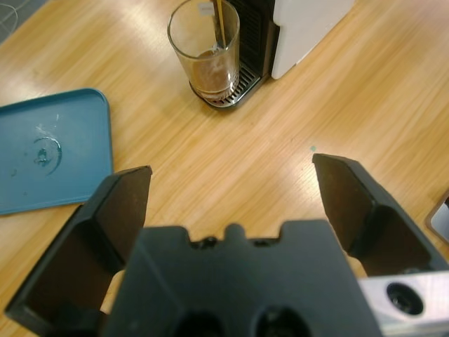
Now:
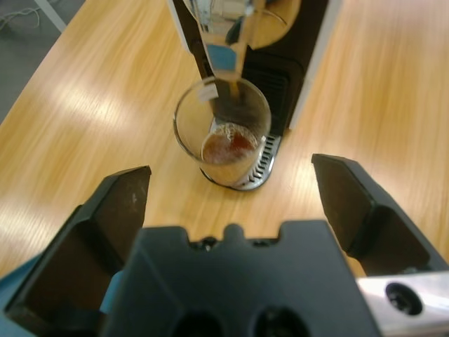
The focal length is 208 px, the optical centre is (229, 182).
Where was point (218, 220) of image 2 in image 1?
[188, 125]
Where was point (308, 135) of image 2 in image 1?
[286, 89]
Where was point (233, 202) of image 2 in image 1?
[204, 117]
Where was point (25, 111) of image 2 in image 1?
out of view
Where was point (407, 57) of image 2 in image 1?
[405, 59]
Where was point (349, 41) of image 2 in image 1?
[363, 26]
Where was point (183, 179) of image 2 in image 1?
[175, 86]
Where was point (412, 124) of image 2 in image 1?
[373, 114]
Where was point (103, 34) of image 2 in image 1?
out of view
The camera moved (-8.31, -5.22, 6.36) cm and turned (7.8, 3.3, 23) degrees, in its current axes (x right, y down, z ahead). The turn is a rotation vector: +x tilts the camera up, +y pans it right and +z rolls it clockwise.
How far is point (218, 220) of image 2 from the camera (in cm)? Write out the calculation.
In image 1: (188, 125)
Lens distortion: small
Without the rotation = (188, 125) rotated by (-7.8, -3.3, -23) degrees = (163, 176)
Parallax in x = 163 - 218 = -55 px
Pixels from centre = 163 - 229 = -66 px
Depth = (focal length × move right - pixels from centre × move ahead) / parallax = (208 × (-8.31) - (-66) × 6.36) / (-55) = (-1728.48 - (-419.76)) / (-55) = -1308.72 / (-55) = 23.8 cm
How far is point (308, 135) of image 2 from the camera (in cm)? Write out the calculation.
In image 1: (286, 89)
Lens distortion: small
Without the rotation = (286, 89) rotated by (-7.8, -3.3, -23) degrees = (238, 110)
Parallax in x = 238 - 308 = -70 px
Pixels from centre = 238 - 229 = 9 px
Depth = (focal length × move right - pixels from centre × move ahead) / parallax = (208 × (-8.31) - 9 × 6.36) / (-70) = (-1728.48 - 57.24) / (-70) = -1785.72 / (-70) = 25.5 cm
